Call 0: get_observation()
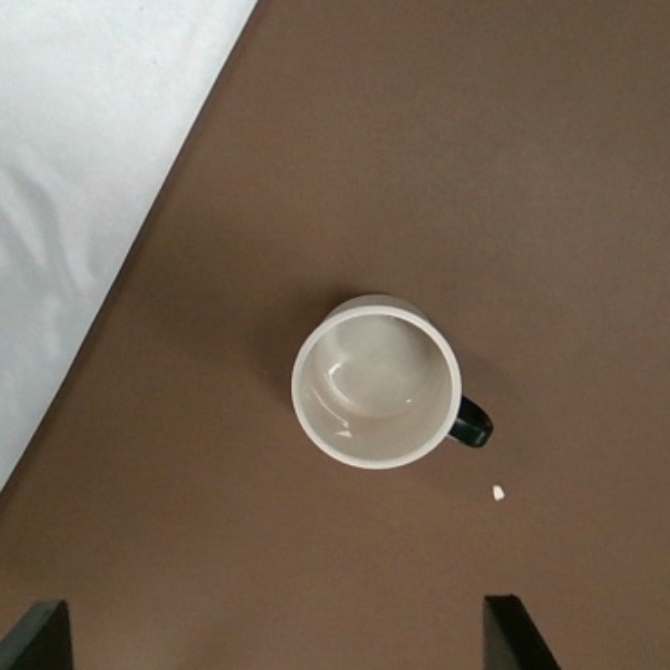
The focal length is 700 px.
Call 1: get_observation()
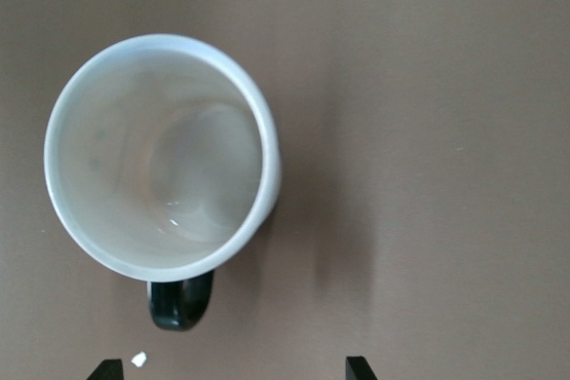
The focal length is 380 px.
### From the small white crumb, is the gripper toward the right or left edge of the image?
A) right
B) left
A) right

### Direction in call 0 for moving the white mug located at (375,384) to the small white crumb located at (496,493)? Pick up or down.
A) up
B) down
B) down

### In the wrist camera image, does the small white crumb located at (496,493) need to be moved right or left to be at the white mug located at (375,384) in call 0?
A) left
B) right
A) left

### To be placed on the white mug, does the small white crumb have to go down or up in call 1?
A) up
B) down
A) up

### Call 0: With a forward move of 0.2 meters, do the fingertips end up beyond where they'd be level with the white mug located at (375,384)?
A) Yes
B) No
B) No

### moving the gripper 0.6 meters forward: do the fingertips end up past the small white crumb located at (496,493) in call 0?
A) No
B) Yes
B) Yes

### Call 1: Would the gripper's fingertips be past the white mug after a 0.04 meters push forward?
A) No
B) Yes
A) No

